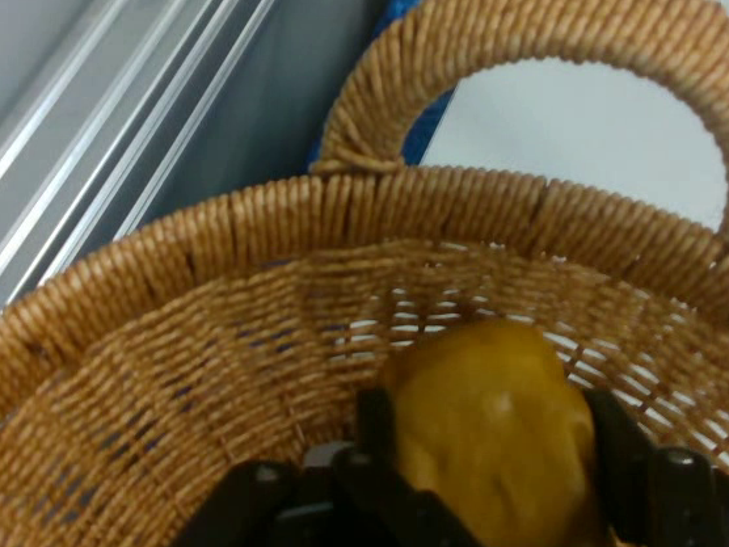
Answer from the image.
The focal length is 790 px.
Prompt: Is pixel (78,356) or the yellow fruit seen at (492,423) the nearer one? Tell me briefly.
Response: The yellow fruit seen at (492,423).

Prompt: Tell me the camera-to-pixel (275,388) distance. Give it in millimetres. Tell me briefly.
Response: About 228 mm from the camera.

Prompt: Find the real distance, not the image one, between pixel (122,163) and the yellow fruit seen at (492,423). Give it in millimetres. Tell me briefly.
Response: The distance is about 288 mm.

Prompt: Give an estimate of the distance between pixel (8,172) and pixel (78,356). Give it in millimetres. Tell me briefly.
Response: Roughly 223 mm in a straight line.

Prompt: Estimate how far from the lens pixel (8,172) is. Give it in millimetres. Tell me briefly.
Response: Close to 380 mm.

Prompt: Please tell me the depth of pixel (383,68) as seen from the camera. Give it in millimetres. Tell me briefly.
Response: About 178 mm from the camera.

